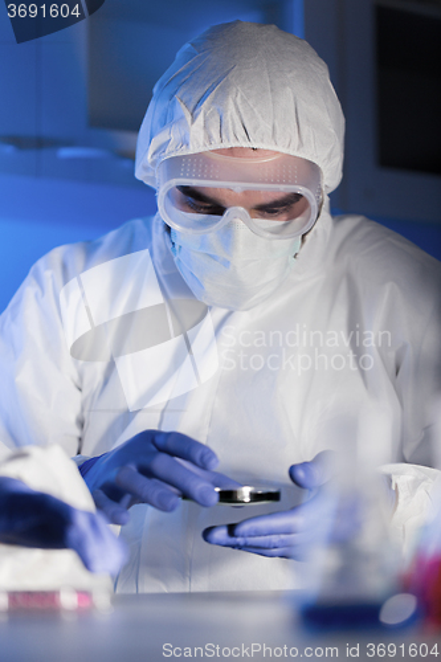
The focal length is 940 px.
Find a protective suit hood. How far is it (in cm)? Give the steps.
Position in the image: (244, 101)
Opposite edges: (148, 106), (337, 98)
Size in the image = sqrt((337 - 148)^2 + (106 - 98)^2) = 189 px
Physical size: about 20.6 cm
Distance = focal length * physical size / size in the image = 940 * 20.6 / 189 = 102.5 cm
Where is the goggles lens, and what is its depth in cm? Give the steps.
Position in the image: (239, 196)
Opposite edges: (159, 189), (319, 199)
Size in the image = sqrt((319 - 159)^2 + (199 - 189)^2) = 160 px
Physical size: about 17.7 cm
Distance = focal length * physical size / size in the image = 940 * 17.7 / 160 = 104.0 cm
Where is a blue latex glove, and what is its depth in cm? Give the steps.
Position in the image: (152, 474)
Opposite edges: (88, 483), (216, 465)
Size in the image = sqrt((216 - 88)^2 + (483 - 465)^2) = 129 px
Physical size: about 13.0 cm
Distance = focal length * physical size / size in the image = 940 * 13.0 / 129 = 94.7 cm
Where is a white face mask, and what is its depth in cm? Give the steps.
Position in the image: (233, 265)
Opposite edges: (175, 262), (292, 266)
Size in the image = sqrt((292 - 175)^2 + (266 - 262)^2) = 117 px
Physical size: about 13.4 cm
Distance = focal length * physical size / size in the image = 940 * 13.4 / 117 = 107.7 cm
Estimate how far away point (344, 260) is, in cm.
116.3
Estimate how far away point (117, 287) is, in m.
1.142
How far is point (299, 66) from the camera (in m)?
1.053
